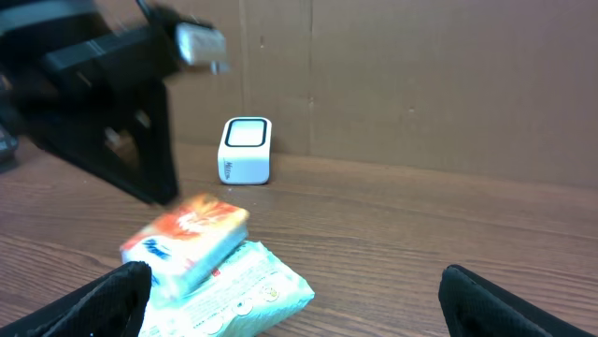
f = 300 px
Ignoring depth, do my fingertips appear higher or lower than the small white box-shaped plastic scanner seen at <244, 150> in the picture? Lower
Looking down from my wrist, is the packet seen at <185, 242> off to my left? Yes
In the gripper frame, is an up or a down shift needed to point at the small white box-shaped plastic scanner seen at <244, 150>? down
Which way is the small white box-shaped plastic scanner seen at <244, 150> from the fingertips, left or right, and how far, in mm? left: 92
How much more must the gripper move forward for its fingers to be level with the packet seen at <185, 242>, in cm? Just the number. 8.6
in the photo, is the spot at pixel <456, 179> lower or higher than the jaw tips Higher
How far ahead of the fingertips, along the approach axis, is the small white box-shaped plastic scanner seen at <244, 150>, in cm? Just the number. 41.5
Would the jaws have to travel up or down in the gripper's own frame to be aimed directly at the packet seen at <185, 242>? down
